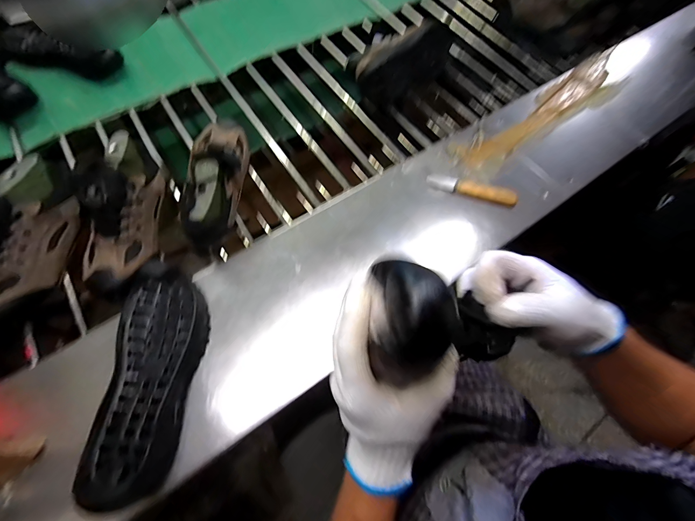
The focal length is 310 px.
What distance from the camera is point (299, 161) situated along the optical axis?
106.2 cm

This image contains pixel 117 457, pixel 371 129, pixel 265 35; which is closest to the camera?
pixel 117 457

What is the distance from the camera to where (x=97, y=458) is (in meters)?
0.35

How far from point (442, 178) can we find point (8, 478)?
0.72m

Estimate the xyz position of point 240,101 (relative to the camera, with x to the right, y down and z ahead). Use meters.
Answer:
(-0.234, -0.348, 0.690)

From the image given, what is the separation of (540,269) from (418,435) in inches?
7.36

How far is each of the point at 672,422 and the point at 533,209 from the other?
0.36 m

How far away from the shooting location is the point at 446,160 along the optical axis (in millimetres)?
605

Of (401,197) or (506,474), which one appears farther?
(401,197)

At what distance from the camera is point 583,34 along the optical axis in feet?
2.67

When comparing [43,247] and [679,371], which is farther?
[43,247]

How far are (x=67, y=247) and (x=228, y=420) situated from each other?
37.3 cm

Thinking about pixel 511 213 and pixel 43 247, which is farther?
pixel 511 213

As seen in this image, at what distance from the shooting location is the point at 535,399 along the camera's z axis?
1123mm

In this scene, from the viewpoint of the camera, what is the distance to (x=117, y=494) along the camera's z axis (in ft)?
1.11

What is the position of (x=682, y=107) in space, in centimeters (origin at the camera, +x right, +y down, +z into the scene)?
(96.1, -43.8, 90.2)

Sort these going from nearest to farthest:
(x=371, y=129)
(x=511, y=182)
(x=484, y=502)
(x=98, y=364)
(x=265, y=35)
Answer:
1. (x=484, y=502)
2. (x=98, y=364)
3. (x=511, y=182)
4. (x=371, y=129)
5. (x=265, y=35)

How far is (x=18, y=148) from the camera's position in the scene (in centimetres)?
60.5

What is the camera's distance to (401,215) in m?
0.55

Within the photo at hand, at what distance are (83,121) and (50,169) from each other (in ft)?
0.75

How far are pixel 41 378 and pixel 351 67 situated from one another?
0.80 metres

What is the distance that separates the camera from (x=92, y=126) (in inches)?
25.25

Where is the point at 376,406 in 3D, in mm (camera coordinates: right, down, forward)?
(23, 117, 253)
